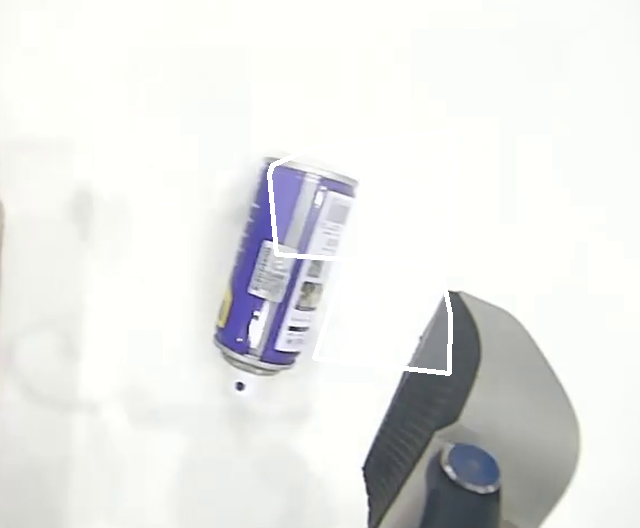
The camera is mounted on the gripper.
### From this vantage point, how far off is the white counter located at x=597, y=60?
288 mm

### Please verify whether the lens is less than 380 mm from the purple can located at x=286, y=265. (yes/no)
Yes

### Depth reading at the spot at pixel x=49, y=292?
277 mm

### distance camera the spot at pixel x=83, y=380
287 mm

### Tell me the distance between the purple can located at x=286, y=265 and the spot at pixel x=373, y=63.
113 mm

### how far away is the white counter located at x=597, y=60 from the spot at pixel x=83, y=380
315 mm

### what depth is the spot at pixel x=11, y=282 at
274 mm

